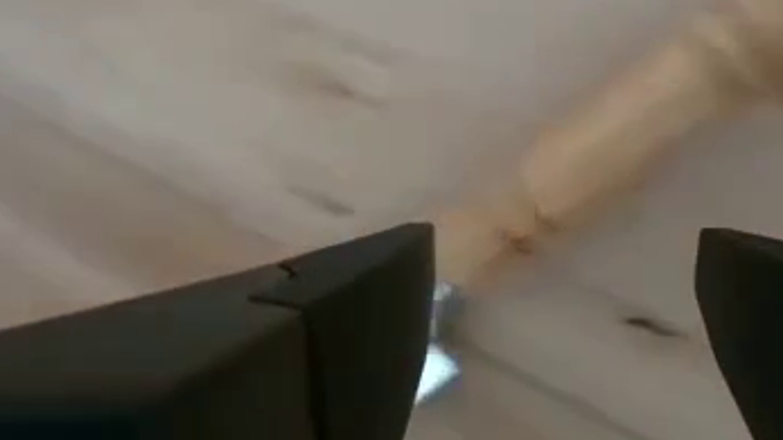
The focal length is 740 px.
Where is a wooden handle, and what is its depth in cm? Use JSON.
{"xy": [748, 48], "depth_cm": 12.4}
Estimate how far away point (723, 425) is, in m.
0.151
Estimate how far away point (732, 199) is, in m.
0.142
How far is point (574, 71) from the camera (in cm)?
14.7
